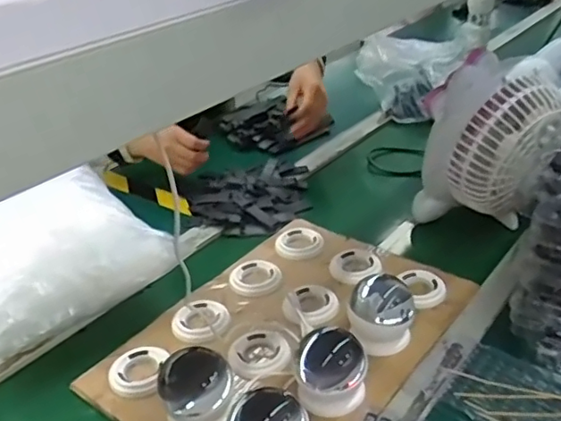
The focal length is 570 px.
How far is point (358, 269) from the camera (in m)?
0.80
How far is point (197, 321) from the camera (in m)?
0.71
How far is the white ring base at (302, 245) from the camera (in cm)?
85.2
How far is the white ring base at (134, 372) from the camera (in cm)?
66.1
